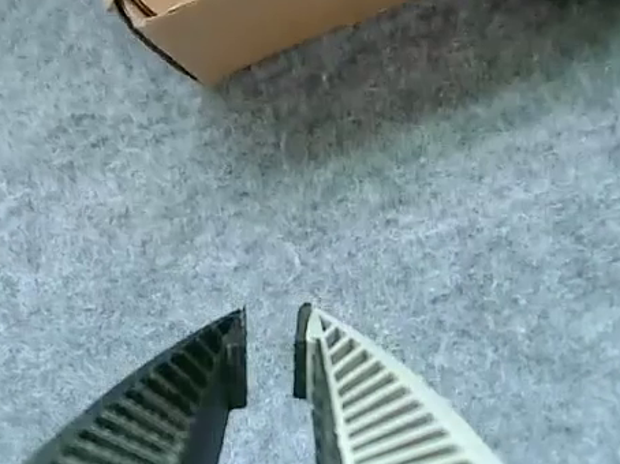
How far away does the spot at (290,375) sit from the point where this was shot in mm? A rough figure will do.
184 mm, roughly.
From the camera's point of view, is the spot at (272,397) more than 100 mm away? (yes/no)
yes
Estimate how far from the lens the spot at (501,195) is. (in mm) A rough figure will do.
That's 177 mm.
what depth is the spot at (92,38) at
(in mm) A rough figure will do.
About 188 mm.
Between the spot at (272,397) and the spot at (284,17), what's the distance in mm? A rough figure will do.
About 108 mm apart.
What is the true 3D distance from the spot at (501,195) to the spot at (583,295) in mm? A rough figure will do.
Straight line: 35 mm.
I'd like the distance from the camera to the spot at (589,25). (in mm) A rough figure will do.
I'd say 175 mm.
